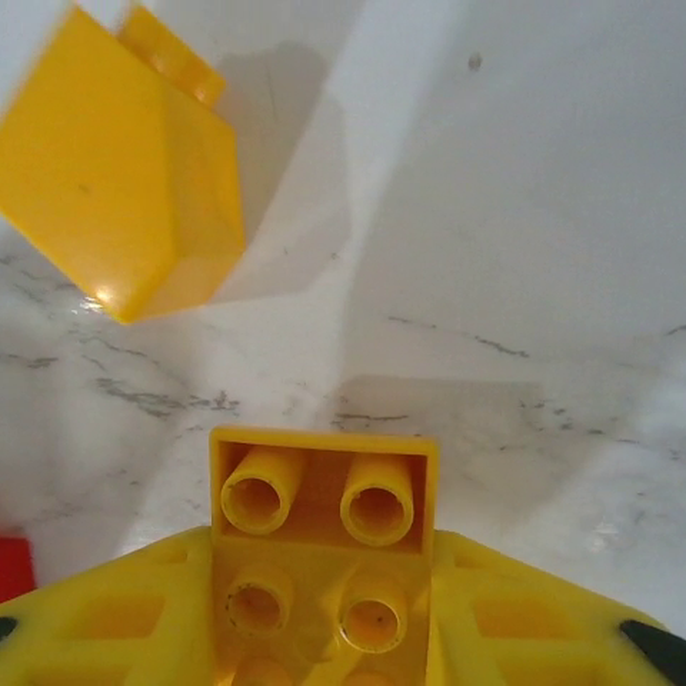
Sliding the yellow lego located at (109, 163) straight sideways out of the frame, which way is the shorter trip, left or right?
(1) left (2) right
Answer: 1
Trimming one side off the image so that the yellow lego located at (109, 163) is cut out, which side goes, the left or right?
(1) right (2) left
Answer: 2
